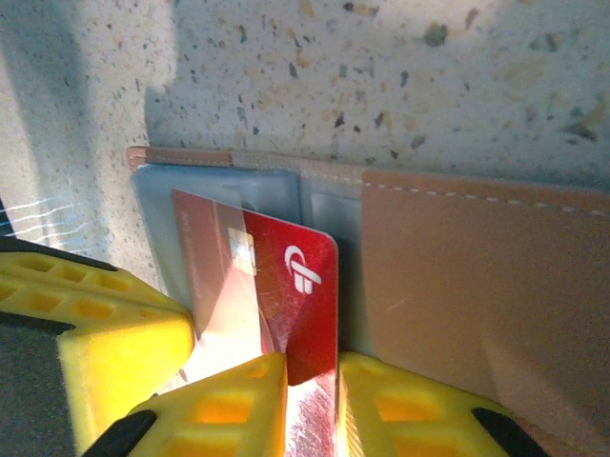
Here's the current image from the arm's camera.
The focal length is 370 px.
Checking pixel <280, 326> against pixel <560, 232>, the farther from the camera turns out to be pixel <280, 326>.
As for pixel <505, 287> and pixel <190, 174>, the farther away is pixel <190, 174>.
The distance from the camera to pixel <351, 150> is 74 mm.
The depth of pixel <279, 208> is 85 mm.
